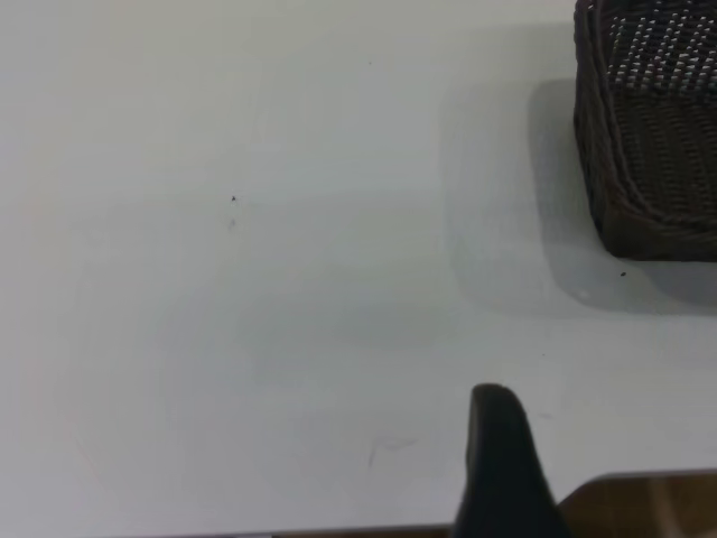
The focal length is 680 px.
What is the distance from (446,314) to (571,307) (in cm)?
9.1

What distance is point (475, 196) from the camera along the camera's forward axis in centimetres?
54.2

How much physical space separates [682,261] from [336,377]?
271 mm

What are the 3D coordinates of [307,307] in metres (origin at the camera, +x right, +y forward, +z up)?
(-0.043, 0.502, -0.022)

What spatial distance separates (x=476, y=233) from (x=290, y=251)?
0.143m

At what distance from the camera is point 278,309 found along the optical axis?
1.646 ft

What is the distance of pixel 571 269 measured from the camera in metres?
0.512

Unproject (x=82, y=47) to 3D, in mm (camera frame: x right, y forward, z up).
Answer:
(-253, 618, 205)

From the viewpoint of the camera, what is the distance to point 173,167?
0.560 meters

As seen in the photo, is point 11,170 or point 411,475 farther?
point 11,170

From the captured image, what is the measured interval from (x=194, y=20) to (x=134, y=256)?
0.242 metres

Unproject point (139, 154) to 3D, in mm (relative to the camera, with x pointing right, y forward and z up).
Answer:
(-186, 566, 101)

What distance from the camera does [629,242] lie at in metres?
0.480

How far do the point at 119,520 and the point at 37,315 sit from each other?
0.539 ft

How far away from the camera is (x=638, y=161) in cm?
54.0

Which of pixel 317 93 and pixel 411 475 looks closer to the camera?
pixel 411 475

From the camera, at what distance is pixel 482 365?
480 millimetres

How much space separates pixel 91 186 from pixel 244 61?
172 millimetres

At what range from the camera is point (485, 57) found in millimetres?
601

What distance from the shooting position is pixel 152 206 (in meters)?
0.543
